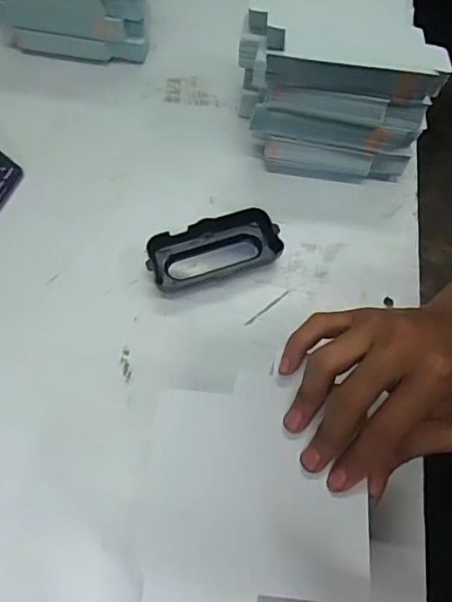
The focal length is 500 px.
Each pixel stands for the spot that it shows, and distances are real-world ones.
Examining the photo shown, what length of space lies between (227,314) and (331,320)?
0.13 m

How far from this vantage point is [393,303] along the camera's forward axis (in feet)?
1.41

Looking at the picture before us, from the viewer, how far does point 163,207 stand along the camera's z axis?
0.46m

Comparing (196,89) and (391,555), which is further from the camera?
(196,89)

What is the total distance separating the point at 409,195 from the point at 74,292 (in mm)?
322

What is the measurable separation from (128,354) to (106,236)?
0.12 m

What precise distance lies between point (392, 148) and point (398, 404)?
25.8 cm

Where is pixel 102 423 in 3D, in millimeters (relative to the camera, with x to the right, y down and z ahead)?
(-91, 90, 379)

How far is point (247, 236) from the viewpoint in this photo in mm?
428

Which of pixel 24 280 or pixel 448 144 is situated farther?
pixel 448 144

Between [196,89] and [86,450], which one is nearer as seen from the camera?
[86,450]

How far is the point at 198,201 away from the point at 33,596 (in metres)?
0.32

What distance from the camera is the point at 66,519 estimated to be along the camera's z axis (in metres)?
0.35

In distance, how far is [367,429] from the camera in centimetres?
27.5

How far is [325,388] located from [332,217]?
21.8 centimetres

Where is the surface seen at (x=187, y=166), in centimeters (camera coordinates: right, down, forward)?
(-3.8, -13.2, 48.3)

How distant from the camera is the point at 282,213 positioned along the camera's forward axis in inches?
17.89

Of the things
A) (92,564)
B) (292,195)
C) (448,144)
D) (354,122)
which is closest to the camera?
(92,564)

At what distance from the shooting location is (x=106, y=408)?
1.260 ft

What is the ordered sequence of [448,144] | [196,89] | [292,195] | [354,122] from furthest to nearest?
[448,144], [196,89], [292,195], [354,122]

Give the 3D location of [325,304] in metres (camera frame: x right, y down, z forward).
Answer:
(0.085, 0.002, 0.430)

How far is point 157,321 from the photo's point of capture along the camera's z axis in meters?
0.41

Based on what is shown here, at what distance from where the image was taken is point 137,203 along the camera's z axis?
1.517 feet
